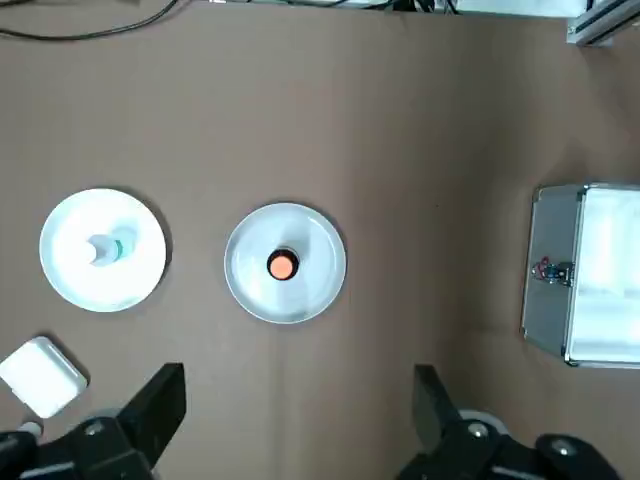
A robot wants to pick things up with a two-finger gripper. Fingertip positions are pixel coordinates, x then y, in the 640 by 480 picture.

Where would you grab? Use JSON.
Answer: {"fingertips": [[261, 255], [304, 271]]}

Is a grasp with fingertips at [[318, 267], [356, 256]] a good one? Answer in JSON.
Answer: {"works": true}

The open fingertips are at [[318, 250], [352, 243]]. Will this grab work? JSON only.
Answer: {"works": true}

